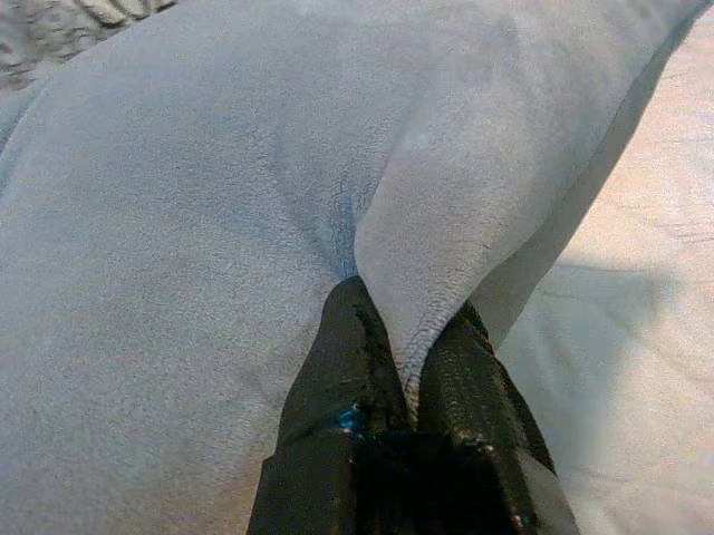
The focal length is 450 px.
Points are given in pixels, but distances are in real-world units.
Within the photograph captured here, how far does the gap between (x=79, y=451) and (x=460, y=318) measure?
69 mm

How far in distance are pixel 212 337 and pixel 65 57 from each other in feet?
1.580

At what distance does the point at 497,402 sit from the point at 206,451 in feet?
0.167

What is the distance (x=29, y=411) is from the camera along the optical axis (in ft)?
0.282

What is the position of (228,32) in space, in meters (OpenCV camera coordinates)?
(-0.034, -0.065, 0.126)

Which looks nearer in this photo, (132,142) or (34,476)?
(34,476)

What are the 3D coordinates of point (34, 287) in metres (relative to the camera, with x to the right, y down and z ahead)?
(-0.073, 0.004, 0.106)

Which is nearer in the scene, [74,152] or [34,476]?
[34,476]

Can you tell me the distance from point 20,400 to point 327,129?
0.084 metres

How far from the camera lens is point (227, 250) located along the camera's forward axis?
0.104 metres

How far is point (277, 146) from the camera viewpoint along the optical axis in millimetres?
110

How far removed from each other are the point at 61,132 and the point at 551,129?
12.5 centimetres

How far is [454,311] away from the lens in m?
0.071

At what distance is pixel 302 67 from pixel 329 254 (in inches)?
2.01

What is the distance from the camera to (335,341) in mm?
68

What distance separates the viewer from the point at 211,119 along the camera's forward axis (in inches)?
4.52

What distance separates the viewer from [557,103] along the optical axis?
10.9 cm

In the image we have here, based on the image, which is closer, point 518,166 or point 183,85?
point 518,166

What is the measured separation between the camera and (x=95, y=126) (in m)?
0.120

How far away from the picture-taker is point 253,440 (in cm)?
8.2

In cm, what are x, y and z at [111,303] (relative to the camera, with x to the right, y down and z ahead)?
(-5.2, 0.8, 9.8)
